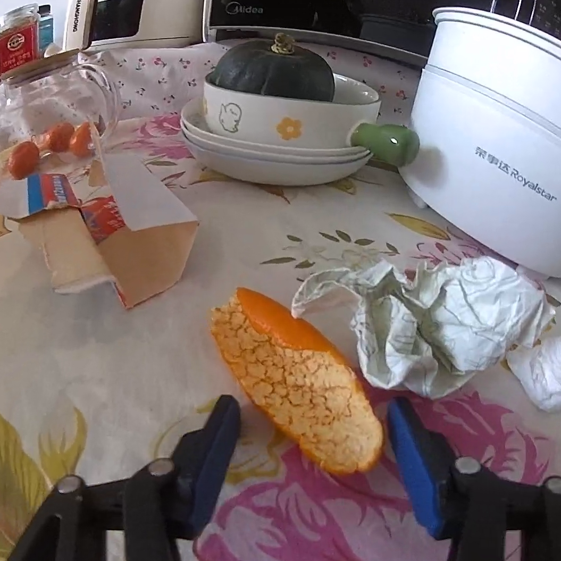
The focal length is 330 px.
(1) Of the orange peel and the squash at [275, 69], is the squash the one that isn't nearer the camera?
Solution: Yes.
(2) With pixel rows counted downward from the top edge, which has the smaller row number, the squash or the orange peel?
Solution: The squash.
(3) Suppose a depth-based mist overlay is applied to the picture. Which of the orange peel or the squash would be hidden more by the mist?
Solution: The squash.
